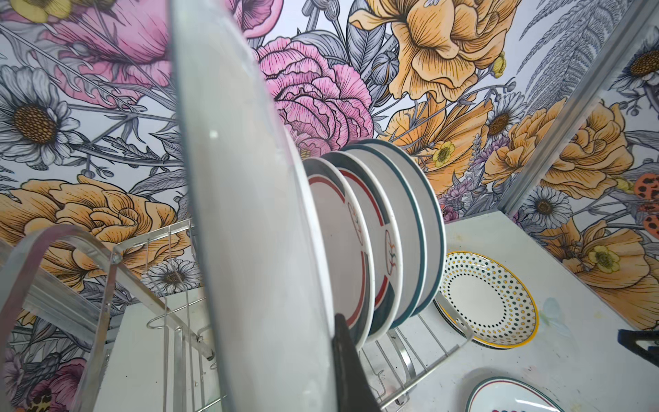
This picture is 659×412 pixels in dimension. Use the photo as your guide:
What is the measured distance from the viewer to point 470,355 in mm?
476

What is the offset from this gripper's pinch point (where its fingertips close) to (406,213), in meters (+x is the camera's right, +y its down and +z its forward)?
(0.067, -0.040, 0.085)

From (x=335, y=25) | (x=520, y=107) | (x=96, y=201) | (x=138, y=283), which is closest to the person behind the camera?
(x=138, y=283)

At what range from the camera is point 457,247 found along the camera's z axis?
2.195ft

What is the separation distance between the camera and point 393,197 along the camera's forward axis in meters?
0.184

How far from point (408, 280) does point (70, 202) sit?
1.682ft

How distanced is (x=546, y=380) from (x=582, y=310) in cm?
21.6

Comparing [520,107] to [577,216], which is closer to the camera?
[520,107]

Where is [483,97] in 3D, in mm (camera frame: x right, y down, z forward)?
(346, -201, 492)

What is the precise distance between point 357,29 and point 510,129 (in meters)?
0.487

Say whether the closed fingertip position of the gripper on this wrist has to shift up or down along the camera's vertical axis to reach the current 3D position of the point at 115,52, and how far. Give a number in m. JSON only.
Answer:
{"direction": "up", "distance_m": 0.218}

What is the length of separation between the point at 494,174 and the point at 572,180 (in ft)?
0.583

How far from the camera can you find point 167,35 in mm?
289

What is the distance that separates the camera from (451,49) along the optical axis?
1.338ft

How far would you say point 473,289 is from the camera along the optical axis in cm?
54.6

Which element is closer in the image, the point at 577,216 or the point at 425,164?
the point at 425,164

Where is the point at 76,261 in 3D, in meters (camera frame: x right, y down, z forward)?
(-0.467, 0.112, 0.443)

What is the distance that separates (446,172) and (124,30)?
0.660 m

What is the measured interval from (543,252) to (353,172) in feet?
2.518

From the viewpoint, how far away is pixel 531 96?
0.532 metres

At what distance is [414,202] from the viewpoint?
0.588ft

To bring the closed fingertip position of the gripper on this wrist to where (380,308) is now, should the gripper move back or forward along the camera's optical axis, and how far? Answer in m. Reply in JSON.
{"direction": "forward", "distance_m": 0.090}

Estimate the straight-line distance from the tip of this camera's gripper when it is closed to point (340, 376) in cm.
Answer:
2.9

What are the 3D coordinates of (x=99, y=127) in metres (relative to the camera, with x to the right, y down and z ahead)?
(-0.310, -0.093, 0.324)

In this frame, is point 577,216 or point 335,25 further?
point 577,216

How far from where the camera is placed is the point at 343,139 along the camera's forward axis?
45.3 centimetres

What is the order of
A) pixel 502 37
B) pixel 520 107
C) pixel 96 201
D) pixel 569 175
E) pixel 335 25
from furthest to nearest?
pixel 569 175, pixel 520 107, pixel 502 37, pixel 96 201, pixel 335 25
